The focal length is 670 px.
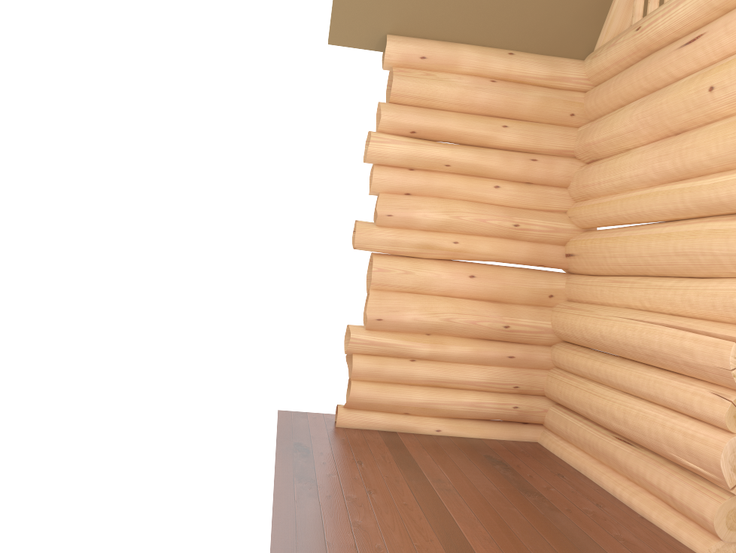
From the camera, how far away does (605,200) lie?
22.4 ft

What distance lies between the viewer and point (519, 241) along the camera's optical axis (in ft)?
25.1

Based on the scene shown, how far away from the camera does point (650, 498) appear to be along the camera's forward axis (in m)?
5.45

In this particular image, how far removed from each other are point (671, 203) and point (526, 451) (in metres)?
3.06

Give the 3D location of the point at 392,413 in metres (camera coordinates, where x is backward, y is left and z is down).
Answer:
(-7.52, -0.28, 1.55)

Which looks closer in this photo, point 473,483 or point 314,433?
point 473,483

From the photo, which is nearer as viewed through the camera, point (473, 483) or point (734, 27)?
point (734, 27)

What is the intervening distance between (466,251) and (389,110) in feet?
5.86

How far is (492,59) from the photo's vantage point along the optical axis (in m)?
7.42

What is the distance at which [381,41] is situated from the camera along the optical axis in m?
7.44

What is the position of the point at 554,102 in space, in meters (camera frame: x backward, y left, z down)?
(-7.50, -2.09, -1.95)

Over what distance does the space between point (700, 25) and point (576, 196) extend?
2.26 meters

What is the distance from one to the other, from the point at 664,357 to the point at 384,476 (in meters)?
2.52

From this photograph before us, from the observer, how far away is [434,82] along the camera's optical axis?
7342 mm

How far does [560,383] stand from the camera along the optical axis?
24.0 ft

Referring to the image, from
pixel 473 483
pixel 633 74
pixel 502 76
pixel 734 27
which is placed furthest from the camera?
pixel 502 76

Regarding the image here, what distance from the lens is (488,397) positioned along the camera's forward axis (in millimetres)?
7599

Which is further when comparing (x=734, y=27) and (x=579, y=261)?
(x=579, y=261)

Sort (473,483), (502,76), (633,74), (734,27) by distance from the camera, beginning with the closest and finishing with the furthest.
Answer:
(734,27) → (473,483) → (633,74) → (502,76)

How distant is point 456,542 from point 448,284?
138 inches

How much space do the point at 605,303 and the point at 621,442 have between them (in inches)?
55.6

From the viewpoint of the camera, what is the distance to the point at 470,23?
24.1 ft

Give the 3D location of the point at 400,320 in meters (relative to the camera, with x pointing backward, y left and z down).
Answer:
(-7.38, -0.36, 0.49)
